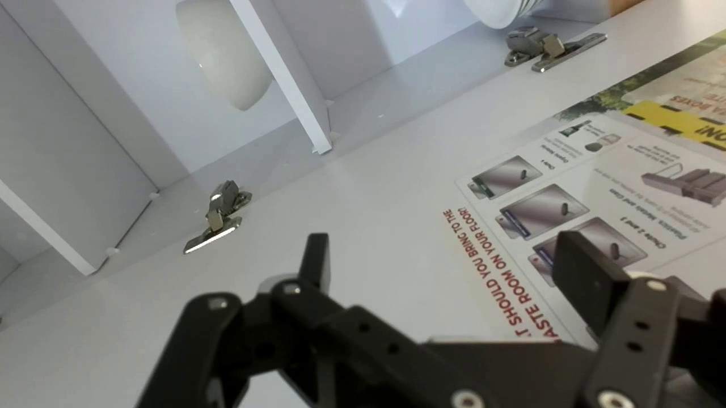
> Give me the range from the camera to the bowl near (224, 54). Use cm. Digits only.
46.2
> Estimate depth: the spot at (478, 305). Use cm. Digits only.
18.0
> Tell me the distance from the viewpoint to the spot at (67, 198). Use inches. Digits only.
19.8
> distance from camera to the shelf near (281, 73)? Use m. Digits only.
0.440
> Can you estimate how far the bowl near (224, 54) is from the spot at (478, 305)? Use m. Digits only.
0.407
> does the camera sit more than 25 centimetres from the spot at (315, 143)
yes
